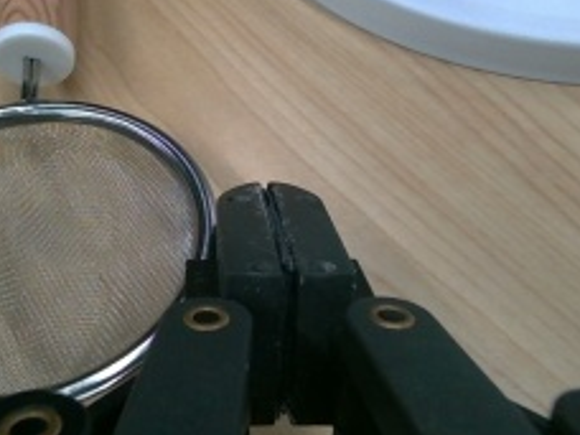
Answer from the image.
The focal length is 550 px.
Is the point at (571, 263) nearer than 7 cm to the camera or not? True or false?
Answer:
False
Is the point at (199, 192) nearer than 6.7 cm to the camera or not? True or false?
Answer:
False
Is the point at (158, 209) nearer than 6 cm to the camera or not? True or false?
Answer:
False
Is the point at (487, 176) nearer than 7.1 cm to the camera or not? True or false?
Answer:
False
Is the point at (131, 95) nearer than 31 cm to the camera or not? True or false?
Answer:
True
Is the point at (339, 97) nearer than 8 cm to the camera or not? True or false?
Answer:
False
